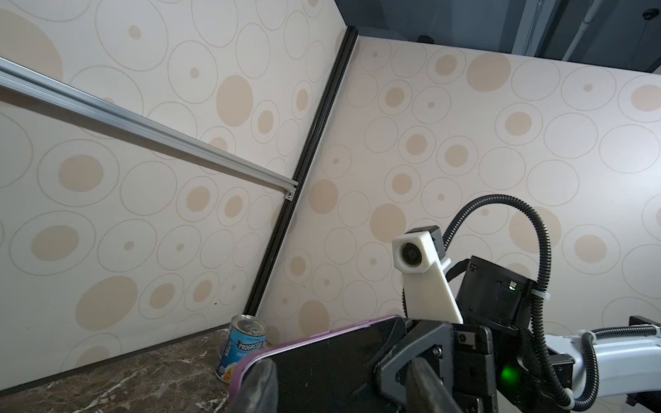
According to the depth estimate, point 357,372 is 178mm from the camera.
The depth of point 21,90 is 361mm.
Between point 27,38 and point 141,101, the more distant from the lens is point 141,101.
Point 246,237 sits 842mm from the camera.
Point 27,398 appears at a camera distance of 443mm.
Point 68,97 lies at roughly 400mm from the camera.
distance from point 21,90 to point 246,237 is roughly 542mm
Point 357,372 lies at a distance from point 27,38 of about 520mm.
